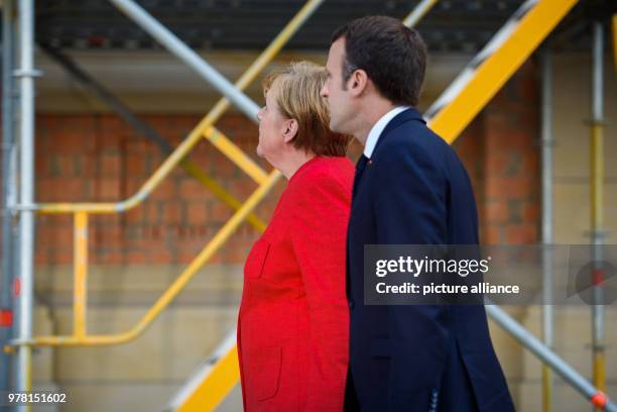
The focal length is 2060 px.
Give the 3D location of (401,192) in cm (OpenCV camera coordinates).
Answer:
(16, -2, 348)

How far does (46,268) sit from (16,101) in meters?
2.78

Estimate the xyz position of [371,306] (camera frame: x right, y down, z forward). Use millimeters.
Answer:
(112, 178, 3660)

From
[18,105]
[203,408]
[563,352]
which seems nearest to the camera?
[203,408]

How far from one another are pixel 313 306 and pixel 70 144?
7571 mm

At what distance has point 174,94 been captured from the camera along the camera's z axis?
37.8ft

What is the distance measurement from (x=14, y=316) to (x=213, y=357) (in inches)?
59.7

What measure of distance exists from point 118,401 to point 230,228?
2957 millimetres

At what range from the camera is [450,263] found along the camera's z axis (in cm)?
359

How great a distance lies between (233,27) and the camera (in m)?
10.1

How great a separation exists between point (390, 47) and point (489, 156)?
7823 mm

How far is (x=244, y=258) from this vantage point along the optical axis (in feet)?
39.0

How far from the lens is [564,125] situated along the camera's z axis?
37.2ft

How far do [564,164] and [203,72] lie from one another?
4.14 metres

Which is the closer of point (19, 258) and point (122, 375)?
point (19, 258)

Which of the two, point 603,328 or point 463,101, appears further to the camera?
point 603,328

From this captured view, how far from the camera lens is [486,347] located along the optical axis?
12.1 feet

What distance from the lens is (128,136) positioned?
38.7ft

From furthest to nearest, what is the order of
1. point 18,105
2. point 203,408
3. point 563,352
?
point 563,352 → point 18,105 → point 203,408

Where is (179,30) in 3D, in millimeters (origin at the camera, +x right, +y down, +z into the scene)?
(-641, -872, 10258)

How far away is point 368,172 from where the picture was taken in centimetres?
368

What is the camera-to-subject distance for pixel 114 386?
435 inches

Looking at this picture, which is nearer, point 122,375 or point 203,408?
point 203,408
